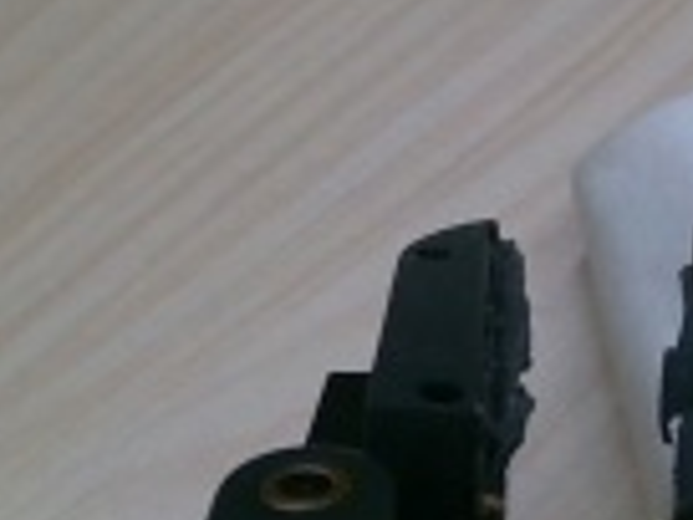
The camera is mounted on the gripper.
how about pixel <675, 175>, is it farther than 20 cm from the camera No
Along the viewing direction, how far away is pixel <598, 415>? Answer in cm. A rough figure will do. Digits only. 16
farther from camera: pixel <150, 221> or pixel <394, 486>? pixel <150, 221>
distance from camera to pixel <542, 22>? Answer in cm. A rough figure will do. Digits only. 20
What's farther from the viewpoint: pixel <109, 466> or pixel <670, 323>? pixel <109, 466>
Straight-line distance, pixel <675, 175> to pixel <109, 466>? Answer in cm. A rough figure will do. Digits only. 9
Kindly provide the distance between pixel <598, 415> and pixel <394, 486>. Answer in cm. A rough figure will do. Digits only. 9
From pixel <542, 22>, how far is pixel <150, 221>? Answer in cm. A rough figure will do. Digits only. 8
